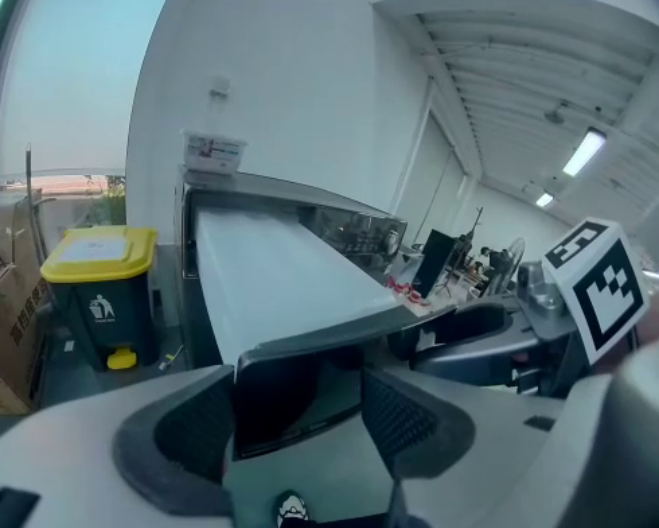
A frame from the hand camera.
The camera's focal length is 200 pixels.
Between pixel (381, 99) and pixel (230, 124), the more distant from the lens is pixel (381, 99).
In this image, the depth of pixel (408, 348) is roughly 13 cm.
Going straight from pixel (408, 348) to pixel (320, 212) covers 28 cm.
The z-distance from the camera to pixel (460, 181) is 425 cm.
